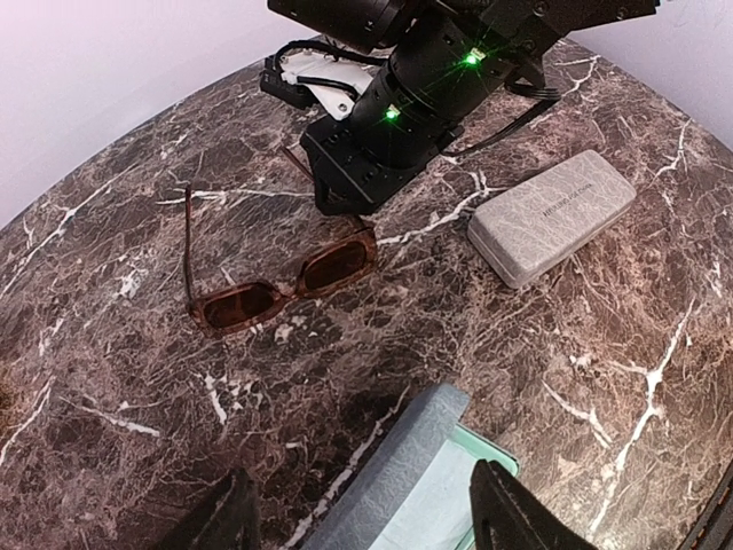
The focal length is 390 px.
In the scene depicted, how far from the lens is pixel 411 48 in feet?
0.561

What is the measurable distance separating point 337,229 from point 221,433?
0.186 metres

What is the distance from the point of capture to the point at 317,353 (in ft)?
0.903

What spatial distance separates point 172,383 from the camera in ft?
0.885

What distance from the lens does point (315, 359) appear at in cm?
27.3

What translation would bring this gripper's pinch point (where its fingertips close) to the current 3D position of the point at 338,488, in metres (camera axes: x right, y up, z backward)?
(-0.014, -0.082, -0.135)

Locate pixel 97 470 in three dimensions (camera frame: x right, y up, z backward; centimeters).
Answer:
(-20.2, -15.1, -23.5)

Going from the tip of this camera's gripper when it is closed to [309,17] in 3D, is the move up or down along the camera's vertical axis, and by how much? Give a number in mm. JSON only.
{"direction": "up", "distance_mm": 171}

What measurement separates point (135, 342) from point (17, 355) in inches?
6.29

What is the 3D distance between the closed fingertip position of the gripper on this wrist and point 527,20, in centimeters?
16.5

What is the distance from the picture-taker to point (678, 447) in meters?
0.209

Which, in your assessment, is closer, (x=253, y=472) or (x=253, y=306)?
(x=253, y=472)

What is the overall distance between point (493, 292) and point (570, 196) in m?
0.106

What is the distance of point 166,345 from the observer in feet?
0.935

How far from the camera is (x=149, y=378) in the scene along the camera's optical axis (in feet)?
0.894

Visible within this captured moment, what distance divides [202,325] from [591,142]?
43.2 cm

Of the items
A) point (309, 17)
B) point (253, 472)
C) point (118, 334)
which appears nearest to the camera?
point (309, 17)

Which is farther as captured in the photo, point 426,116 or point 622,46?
point 622,46

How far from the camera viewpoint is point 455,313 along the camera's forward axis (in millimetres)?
282

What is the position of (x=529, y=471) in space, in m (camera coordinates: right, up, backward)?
(0.114, -0.128, -0.221)

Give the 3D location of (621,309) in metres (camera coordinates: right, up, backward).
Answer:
(0.215, -0.027, -0.270)

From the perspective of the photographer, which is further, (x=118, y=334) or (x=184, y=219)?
(x=184, y=219)

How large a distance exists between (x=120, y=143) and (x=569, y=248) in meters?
0.517

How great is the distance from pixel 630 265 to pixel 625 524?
0.701 ft

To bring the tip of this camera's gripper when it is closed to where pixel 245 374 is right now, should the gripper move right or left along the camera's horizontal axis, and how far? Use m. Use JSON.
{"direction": "left", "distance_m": 0.083}

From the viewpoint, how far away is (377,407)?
0.253 metres

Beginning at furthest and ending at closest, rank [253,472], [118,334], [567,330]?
[118,334], [567,330], [253,472]
